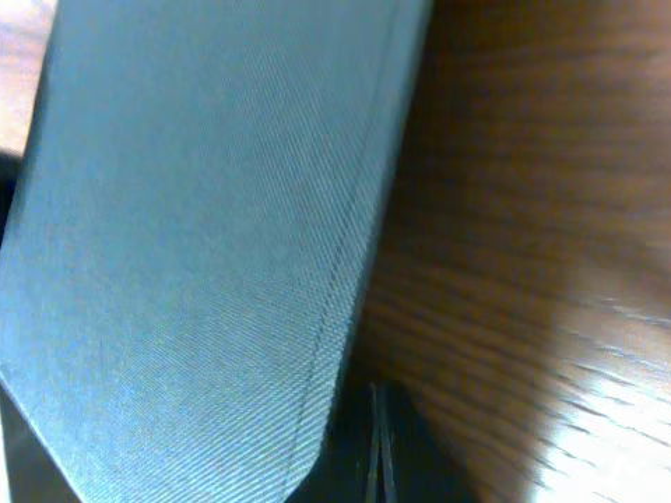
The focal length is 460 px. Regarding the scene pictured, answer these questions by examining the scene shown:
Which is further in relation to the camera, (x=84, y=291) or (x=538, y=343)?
(x=84, y=291)

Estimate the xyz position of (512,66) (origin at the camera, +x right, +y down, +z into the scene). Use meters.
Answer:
(0.044, -0.046, 0.109)

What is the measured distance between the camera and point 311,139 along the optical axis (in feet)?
0.341

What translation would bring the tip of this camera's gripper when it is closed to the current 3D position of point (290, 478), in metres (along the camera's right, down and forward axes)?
(-0.017, 0.010, -0.006)

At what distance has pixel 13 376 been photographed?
0.578 feet

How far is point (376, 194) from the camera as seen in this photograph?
0.091 metres

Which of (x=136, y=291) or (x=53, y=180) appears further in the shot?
(x=53, y=180)

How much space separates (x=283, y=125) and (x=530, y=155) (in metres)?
0.061

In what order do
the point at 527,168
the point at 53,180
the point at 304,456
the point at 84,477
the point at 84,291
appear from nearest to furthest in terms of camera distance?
1. the point at 304,456
2. the point at 527,168
3. the point at 84,477
4. the point at 84,291
5. the point at 53,180

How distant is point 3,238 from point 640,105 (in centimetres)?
23.4

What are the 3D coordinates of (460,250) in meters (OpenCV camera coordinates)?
(0.035, 0.000, 0.126)

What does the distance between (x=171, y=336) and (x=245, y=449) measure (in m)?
0.039

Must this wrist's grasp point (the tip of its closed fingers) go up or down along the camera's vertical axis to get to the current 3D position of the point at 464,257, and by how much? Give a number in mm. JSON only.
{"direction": "up", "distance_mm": 33}

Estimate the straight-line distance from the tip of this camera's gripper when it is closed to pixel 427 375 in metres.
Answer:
0.049

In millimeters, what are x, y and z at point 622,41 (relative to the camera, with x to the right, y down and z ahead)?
(61, -45, 90)

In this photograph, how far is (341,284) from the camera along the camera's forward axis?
92mm

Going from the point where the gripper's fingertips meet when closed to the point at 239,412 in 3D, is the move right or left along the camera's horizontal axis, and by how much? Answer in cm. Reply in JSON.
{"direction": "left", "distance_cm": 2.8}

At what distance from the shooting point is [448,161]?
0.125 metres

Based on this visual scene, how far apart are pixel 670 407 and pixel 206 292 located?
0.362ft

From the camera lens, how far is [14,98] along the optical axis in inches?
16.75

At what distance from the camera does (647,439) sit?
97 mm

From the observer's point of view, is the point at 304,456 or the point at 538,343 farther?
the point at 538,343

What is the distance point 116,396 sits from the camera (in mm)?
130

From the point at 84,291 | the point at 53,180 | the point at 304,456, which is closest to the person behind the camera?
the point at 304,456

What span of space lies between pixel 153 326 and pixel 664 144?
130mm

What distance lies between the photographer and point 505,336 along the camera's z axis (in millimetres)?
119
